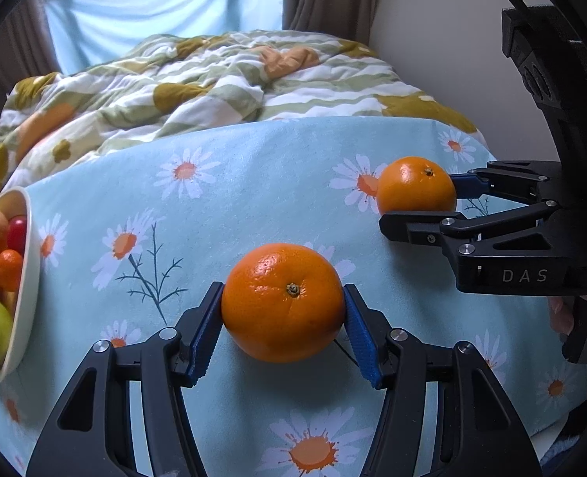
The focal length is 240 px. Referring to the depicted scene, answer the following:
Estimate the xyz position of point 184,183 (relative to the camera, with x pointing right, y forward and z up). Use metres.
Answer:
(-0.084, 0.168, 0.041)

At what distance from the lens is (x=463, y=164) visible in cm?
21.2

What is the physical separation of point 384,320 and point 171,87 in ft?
2.087

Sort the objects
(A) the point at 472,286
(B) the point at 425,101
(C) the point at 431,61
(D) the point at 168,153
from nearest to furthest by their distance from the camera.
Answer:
(A) the point at 472,286
(D) the point at 168,153
(B) the point at 425,101
(C) the point at 431,61

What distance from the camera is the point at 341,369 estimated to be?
12.2cm

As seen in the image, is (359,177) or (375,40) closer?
(359,177)

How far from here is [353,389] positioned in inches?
4.61

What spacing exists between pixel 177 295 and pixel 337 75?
0.736 m

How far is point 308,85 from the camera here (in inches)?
22.58

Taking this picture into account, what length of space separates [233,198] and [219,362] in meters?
0.110

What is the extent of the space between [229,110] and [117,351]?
45.7 cm

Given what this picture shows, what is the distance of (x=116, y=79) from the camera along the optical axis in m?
0.489

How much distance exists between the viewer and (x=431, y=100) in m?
0.414

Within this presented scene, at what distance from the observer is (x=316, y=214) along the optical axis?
6.54 inches

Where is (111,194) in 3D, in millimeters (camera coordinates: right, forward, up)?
(-154, 159, 35)

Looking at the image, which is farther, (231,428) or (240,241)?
(240,241)

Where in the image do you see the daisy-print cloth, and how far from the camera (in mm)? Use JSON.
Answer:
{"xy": [247, 174], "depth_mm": 177}

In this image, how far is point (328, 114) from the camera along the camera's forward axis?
451 mm
